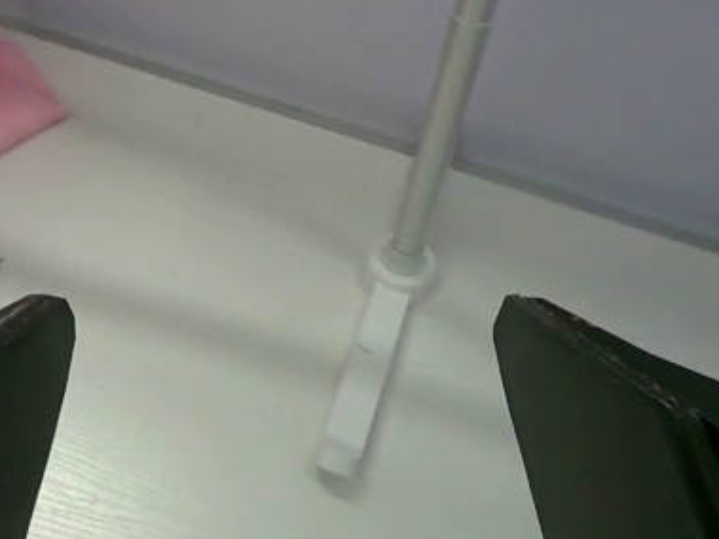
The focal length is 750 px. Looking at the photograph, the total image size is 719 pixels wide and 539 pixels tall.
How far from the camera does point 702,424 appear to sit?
0.278ft

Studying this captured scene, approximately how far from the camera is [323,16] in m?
0.667

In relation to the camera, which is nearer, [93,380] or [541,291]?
[93,380]

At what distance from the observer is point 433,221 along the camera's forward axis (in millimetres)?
674

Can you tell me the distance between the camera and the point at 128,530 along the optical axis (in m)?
0.462

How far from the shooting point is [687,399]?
0.305 ft

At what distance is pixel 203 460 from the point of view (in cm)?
49.8

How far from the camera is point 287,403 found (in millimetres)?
537

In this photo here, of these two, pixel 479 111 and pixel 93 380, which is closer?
pixel 93 380

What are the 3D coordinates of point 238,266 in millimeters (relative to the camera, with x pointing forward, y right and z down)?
(598, -98, -2)

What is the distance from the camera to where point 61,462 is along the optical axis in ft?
1.561

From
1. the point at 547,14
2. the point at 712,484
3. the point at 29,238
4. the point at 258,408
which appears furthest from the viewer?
the point at 547,14

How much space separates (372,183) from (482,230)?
0.350 feet

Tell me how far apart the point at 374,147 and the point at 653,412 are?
2.103 feet

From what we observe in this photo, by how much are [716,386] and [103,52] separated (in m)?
0.731

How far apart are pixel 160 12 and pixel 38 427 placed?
2.125 ft

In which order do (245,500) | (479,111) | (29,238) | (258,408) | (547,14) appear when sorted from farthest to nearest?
(479,111) → (547,14) → (29,238) → (258,408) → (245,500)

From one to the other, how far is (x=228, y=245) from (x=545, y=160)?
0.324 metres

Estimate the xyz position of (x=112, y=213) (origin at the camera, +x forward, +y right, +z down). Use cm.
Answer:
(60.2, -20.4, -4.6)

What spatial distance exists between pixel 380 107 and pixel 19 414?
0.639 meters

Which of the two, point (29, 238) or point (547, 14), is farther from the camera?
point (547, 14)

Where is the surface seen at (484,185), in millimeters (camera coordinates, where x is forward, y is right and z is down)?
(716, 117, -80)

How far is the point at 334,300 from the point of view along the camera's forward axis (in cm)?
59.9
